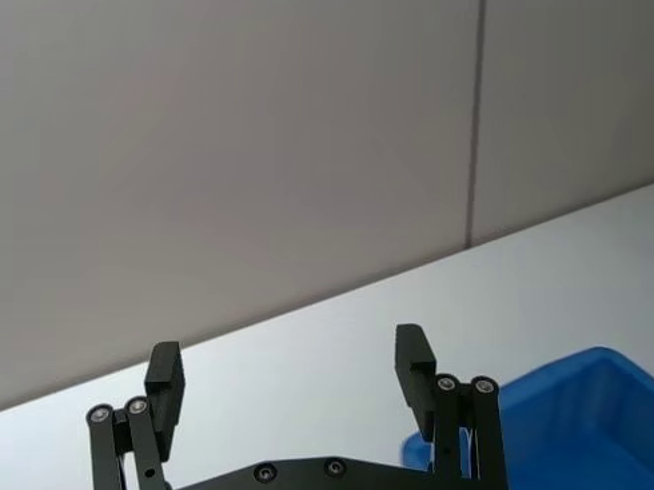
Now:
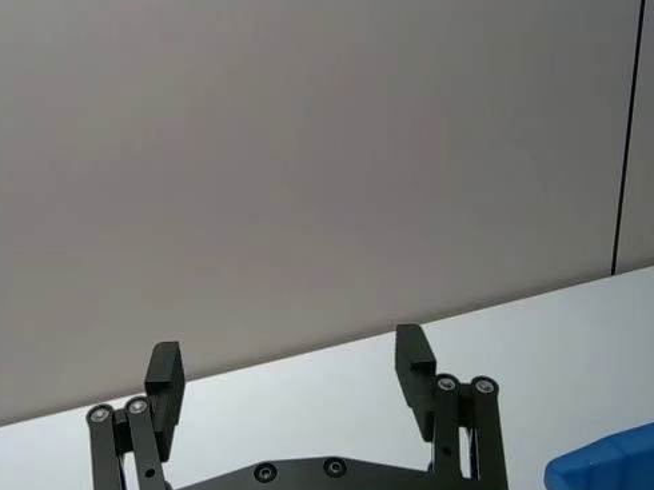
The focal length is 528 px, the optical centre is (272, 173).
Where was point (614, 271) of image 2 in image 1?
[471, 243]
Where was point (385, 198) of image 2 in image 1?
[250, 186]
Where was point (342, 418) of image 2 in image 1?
[213, 416]
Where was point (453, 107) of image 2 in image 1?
[313, 91]
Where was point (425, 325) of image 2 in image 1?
[297, 311]
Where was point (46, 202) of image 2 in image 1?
out of view
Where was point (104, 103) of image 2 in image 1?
out of view
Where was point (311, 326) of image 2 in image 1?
[181, 323]
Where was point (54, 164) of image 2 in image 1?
out of view
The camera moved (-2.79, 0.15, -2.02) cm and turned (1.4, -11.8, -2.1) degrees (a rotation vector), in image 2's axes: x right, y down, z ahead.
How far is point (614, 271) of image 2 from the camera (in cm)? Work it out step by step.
Same point in image 1: (471, 243)
Lens distortion: small
With the camera's turn undone = (471, 243) rotated by (-1.4, 11.8, 2.1) degrees = (605, 275)
Shift in x = 605 − 614 = -9 px, too small to triangulate
Estimated depth ≈ 58.4 cm
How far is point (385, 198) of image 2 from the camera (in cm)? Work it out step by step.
Same point in image 1: (250, 186)
Lens distortion: small
With the camera's turn undone = (250, 186) rotated by (-1.4, 11.8, 2.1) degrees = (359, 200)
Shift in x = 359 − 385 = -26 px
Pixels from centre = 359 − 272 = 87 px
Depth = (focal length × move right − pixels from centre × move ahead) / shift = (528 × (-2.79) − 87 × (-2.02)) / (-26) = (-1473.12 − (-175.74)) / (-26) = -1297.38 / (-26) = 49.9 cm
